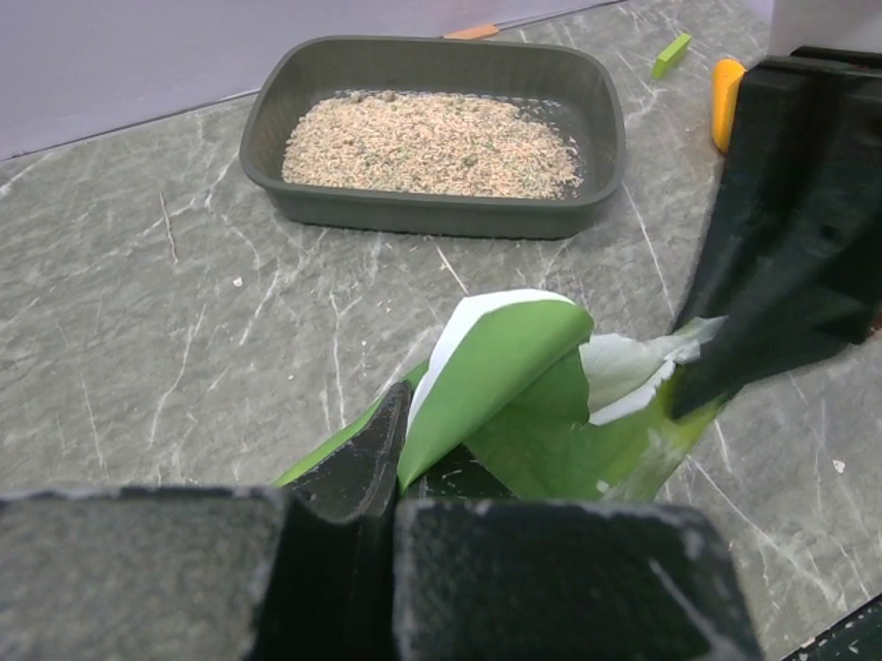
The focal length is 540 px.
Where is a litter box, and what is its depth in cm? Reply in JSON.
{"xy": [565, 83], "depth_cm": 60.3}
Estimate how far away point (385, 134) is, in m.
0.581
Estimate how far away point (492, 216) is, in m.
0.474
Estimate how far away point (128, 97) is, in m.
0.618
